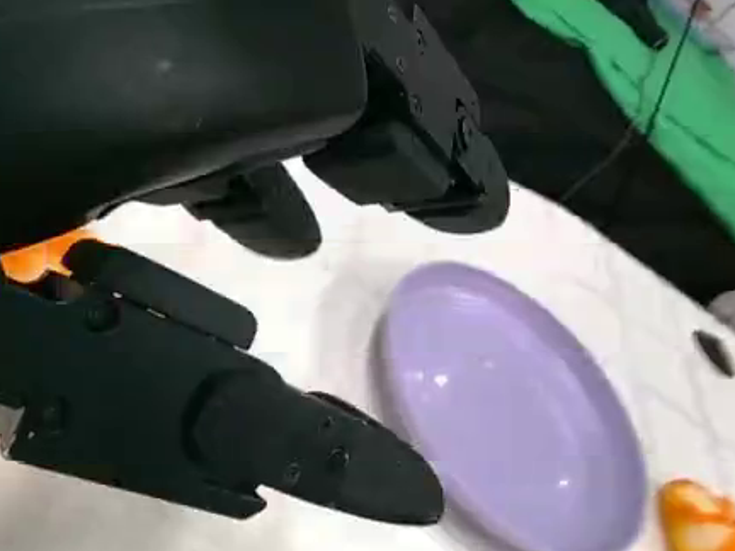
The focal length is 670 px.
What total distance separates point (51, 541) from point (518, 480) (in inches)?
9.83

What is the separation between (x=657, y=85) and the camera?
87.1 centimetres

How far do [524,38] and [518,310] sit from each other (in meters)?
0.431

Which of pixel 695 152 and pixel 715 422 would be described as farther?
pixel 695 152

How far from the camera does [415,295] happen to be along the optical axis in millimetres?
419

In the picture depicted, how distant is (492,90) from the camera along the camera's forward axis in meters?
0.803

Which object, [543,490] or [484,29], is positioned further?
[484,29]

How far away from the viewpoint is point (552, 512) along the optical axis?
0.374 meters

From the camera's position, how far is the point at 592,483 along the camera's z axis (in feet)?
1.342

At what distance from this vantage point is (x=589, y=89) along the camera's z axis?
0.795 meters

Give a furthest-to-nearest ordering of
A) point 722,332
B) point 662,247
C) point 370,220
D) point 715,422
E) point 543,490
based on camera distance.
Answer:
point 662,247
point 722,332
point 715,422
point 370,220
point 543,490

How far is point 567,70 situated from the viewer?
78.7 cm

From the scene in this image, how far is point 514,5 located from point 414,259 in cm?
42.7

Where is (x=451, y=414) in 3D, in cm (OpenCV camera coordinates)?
(4.8, 8.0, 38.2)

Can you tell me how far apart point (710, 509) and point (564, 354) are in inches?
5.29

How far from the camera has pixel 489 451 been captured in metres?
0.382

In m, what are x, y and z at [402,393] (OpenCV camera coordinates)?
(0.018, 0.063, 0.351)

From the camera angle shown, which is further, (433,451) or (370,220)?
(370,220)

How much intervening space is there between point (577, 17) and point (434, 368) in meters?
0.612

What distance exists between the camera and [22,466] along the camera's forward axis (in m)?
0.237

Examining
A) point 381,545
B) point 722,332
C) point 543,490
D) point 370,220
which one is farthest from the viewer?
point 722,332

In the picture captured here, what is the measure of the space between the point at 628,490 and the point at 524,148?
530 mm

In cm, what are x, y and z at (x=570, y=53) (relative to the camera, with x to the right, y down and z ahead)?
(23.5, -25.8, 77.8)
